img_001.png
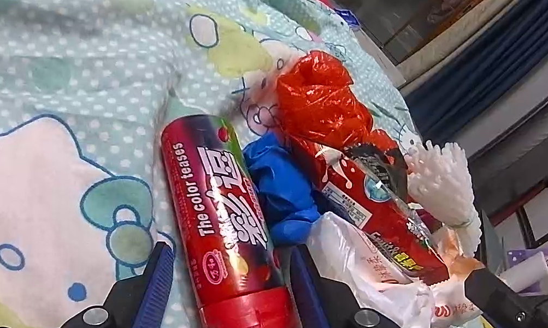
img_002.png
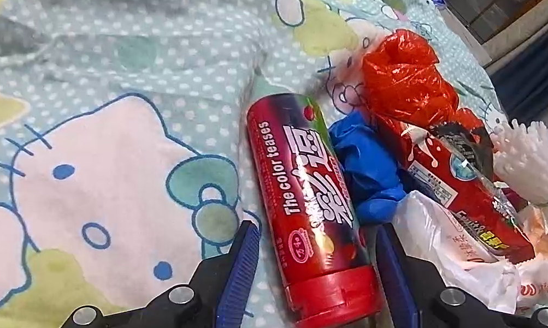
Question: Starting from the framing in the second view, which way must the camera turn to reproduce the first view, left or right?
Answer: right

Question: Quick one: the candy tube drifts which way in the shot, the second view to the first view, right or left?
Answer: left

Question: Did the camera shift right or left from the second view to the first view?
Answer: right

